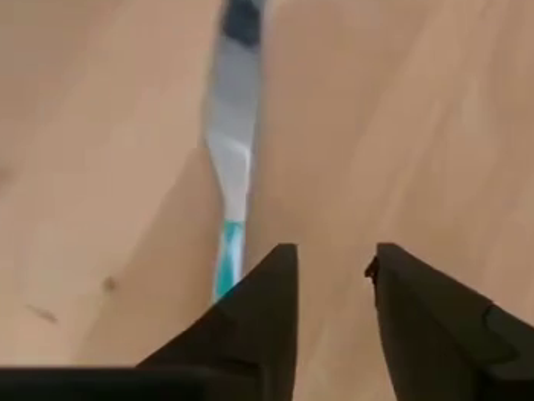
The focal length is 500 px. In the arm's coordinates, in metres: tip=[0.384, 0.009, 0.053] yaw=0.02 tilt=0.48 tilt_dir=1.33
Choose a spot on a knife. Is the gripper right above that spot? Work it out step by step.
Knife: pixel (234, 102)
Where the gripper would land: (293, 258)
Error right in the picture ≈ -0.020 m
Error up in the picture ≈ 0.054 m
Picture right, in the arm's axes = (cos(yaw), sin(yaw)) = (cos(0.02), sin(0.02)) = (1.000, 0.020)
Picture up, in the arm's axes = (-sin(yaw), cos(yaw)) = (-0.020, 1.000)
Move = error right × picture right + error up × picture up = -0.020 × (1.000, 0.020) + 0.054 × (-0.020, 1.000) = (-0.021, 0.054) m
Target = tip + move = (0.384, 0.009) + (-0.021, 0.054) = (0.363, 0.063) m
Length of the move = √((-0.021)² + 0.054²) = 0.058 m
Lined up (within 0.02 m)? 0.058 ≥ 0.02, so no
